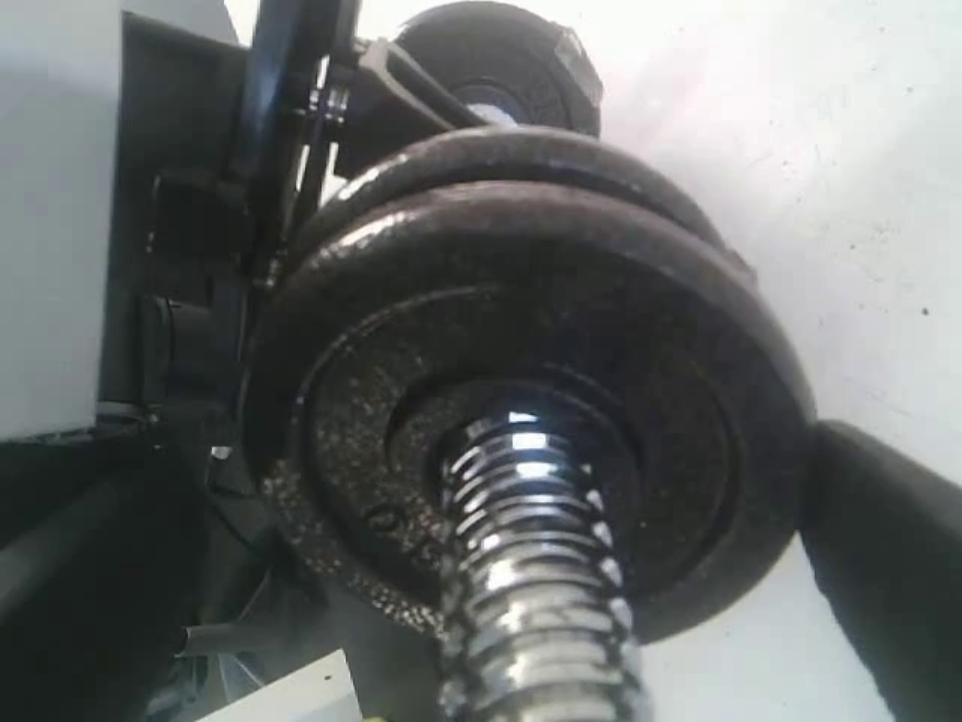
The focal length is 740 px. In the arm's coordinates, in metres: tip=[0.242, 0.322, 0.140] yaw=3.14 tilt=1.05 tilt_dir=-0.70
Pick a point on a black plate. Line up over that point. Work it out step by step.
Black plate: at (602, 378)
Going straight down, the gripper lands at: (476, 524)
Offset right in the picture ≈ 0.036 m
Offset up in the picture ≈ 0.019 m
Picture right, in the arm's axes = (cos(yaw), sin(yaw)) = (cos(3.14), sin(3.14)) = (-1.000, 0.002)
Picture up, in the arm's axes = (-sin(yaw), cos(yaw)) = (-0.002, -1.000)
Move = offset right × picture right + offset up × picture up = 0.036 × (-1.000, 0.002) + 0.019 × (-0.002, -1.000) = (-0.036, -0.019) m
New position = tip + move = (0.242, 0.322) + (-0.036, -0.019) = (0.206, 0.303) m
Length of the move = √((-0.036)² + (-0.019)²) = 0.041 m
Lined up before moving (within 0.02 m)? 0.041 ≥ 0.02, so no
